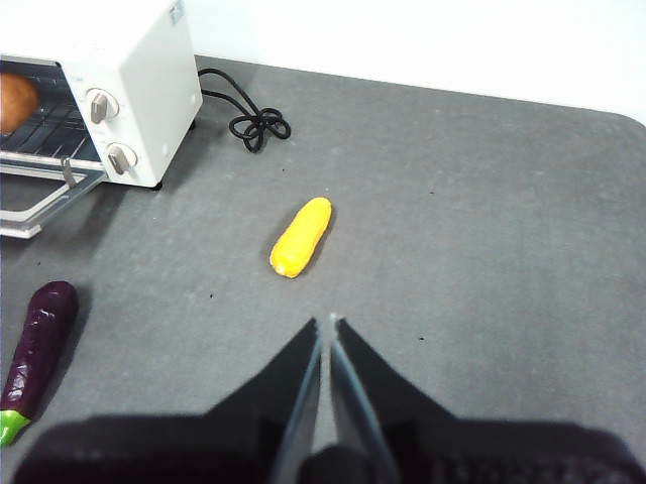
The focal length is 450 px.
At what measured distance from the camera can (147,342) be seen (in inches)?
19.31

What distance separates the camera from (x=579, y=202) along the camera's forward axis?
0.671 m

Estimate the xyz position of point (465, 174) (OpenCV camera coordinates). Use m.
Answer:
(0.206, -0.100, 0.696)

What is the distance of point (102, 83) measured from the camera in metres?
0.478

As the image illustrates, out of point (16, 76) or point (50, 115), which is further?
point (50, 115)

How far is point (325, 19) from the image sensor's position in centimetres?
78.0

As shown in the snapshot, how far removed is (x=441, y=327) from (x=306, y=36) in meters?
0.569

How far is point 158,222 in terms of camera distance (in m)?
0.599

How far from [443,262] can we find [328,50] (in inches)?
18.39

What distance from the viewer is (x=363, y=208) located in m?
0.639

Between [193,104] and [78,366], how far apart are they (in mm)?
398

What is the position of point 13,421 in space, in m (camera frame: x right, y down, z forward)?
(-0.284, 0.163, 0.407)

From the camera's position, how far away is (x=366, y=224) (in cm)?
62.0

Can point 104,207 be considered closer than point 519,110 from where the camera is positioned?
Yes

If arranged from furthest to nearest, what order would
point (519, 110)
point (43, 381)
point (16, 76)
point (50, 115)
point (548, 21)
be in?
point (519, 110)
point (548, 21)
point (50, 115)
point (16, 76)
point (43, 381)

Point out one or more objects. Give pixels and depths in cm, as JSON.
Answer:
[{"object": "table", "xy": [485, 232], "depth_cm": 62.2}]

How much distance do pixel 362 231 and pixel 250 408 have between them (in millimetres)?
536

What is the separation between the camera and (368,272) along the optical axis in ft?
1.864
